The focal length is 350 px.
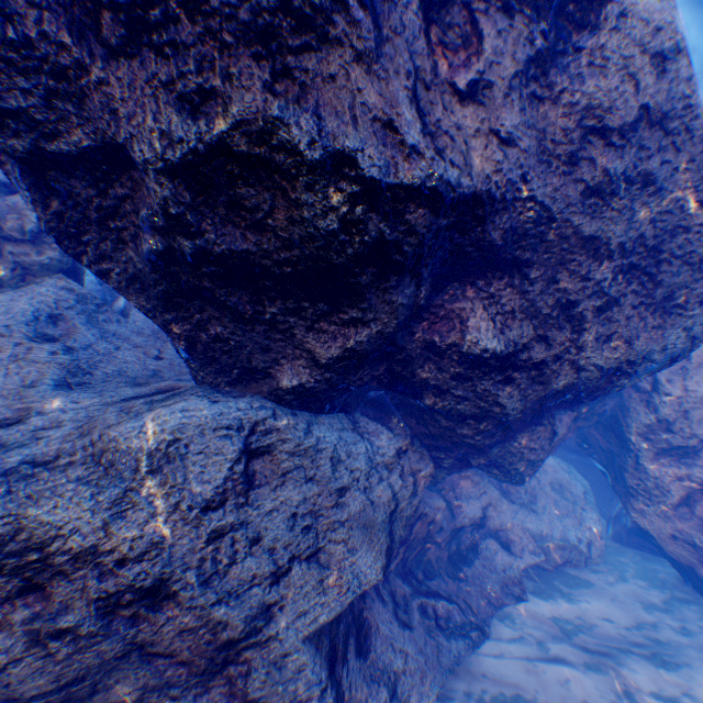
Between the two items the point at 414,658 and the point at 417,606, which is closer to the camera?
the point at 414,658

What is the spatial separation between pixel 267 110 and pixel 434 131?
1.33 metres

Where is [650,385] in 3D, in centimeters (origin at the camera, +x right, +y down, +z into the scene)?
(516, 58, 606)

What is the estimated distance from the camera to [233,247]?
8.54ft

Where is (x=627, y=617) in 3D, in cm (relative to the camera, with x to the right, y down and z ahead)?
(447, 431, 569)

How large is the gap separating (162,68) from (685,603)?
985cm

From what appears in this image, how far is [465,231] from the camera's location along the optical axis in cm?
307

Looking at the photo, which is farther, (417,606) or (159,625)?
(417,606)

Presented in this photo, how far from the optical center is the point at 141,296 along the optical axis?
10.0 feet

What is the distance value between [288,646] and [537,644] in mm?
4181

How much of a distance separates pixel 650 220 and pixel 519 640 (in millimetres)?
5961

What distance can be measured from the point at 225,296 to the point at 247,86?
1446 mm

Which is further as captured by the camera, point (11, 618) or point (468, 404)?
point (468, 404)

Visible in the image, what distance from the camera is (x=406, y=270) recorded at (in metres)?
3.04

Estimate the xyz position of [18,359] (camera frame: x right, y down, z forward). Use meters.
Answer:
(-3.40, 0.08, 3.59)

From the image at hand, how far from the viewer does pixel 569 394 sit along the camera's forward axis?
15.1 ft

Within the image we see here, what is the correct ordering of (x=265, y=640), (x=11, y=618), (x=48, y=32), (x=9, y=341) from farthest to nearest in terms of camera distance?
(x=9, y=341) → (x=265, y=640) → (x=11, y=618) → (x=48, y=32)

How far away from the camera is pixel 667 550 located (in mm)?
6398

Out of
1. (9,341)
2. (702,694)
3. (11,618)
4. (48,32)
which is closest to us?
(48,32)

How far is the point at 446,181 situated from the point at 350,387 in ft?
7.40

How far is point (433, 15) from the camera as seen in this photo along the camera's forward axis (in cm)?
274

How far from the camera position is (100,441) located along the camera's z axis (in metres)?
2.91

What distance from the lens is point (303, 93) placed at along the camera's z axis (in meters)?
2.14
